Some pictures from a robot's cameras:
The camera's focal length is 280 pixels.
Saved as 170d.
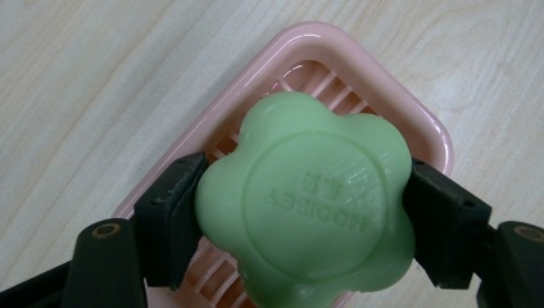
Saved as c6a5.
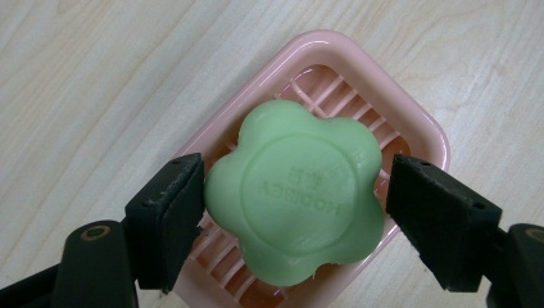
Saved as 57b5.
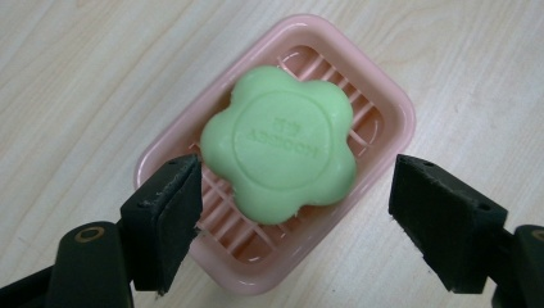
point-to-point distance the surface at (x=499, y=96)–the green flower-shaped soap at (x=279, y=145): 0.149 metres
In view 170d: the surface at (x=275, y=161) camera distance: 0.073 metres
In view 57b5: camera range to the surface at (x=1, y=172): 0.157 metres
